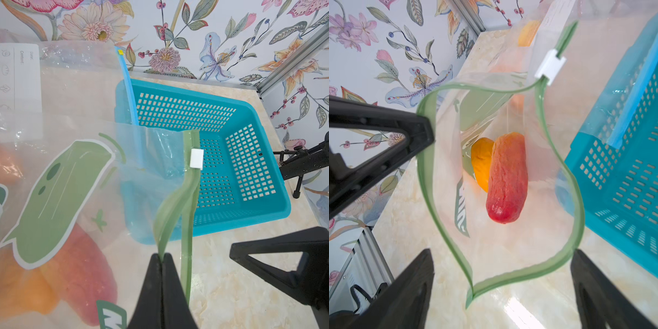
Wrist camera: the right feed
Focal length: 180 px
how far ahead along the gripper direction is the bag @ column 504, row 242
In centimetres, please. 17.2 cm
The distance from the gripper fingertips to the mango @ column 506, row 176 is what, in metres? 0.131 m
